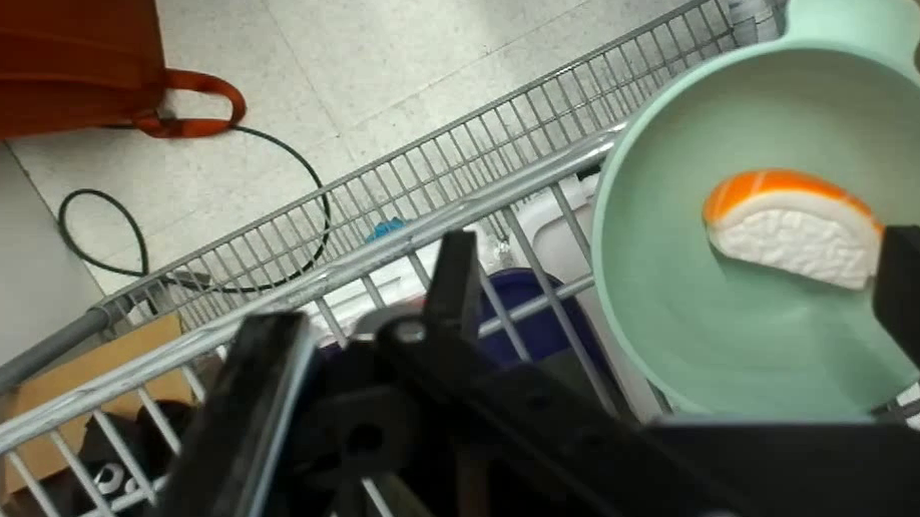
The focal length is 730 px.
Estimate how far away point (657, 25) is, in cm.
84.1
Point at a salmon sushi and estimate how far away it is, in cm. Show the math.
Location: (795, 237)
Endpoints: (782, 270), (806, 174)
Span in pixels = √((806 - 782)² + (270 - 174)²) = 99 px
Actual span ≈ 3.3 cm
Distance from the camera = focal length · actual span / span in pixels = 730 · 3.3 / 99 = 24.3 cm
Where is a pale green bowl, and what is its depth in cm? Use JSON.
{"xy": [679, 329], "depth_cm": 25.0}
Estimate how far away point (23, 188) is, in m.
0.963
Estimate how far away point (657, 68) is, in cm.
90.7
